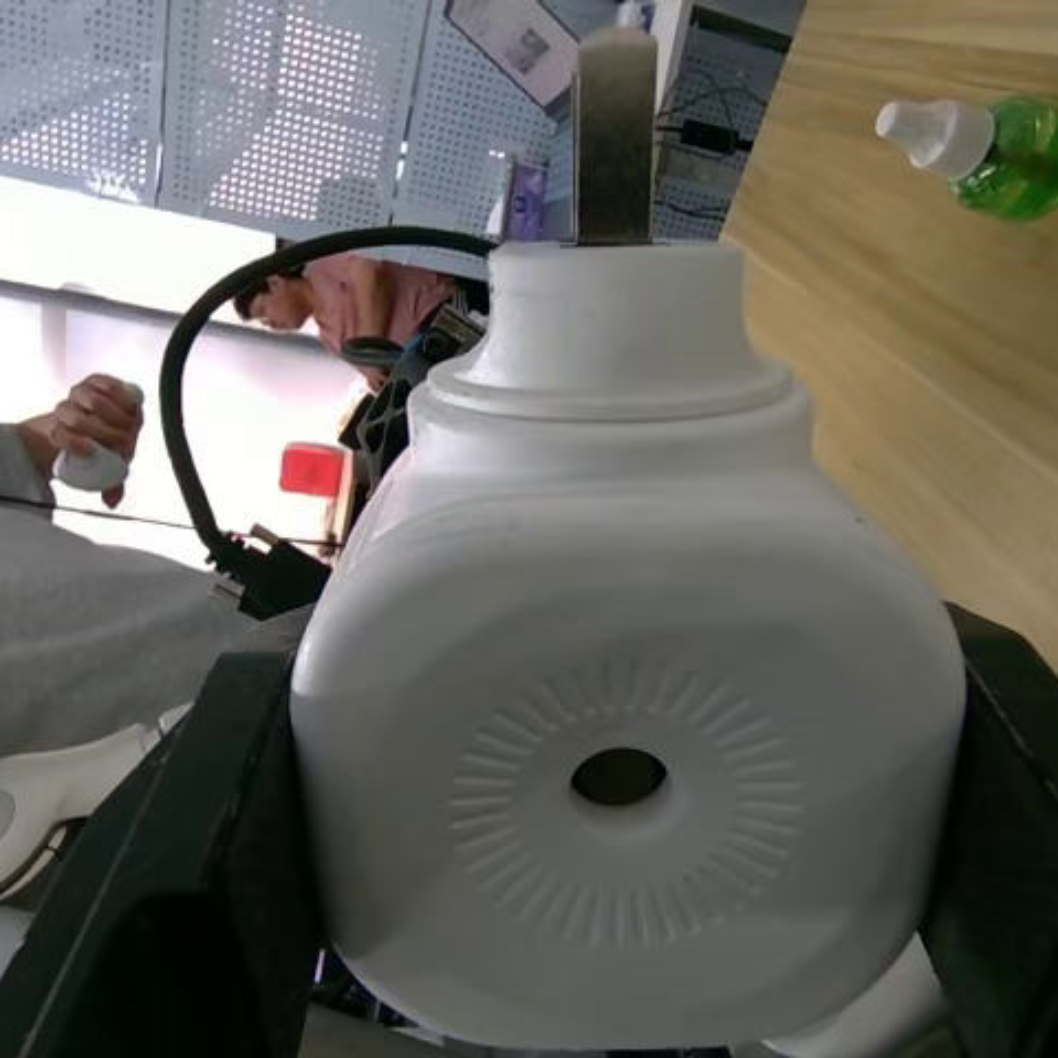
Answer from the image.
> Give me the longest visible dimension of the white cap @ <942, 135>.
I'd say 4.3 cm.
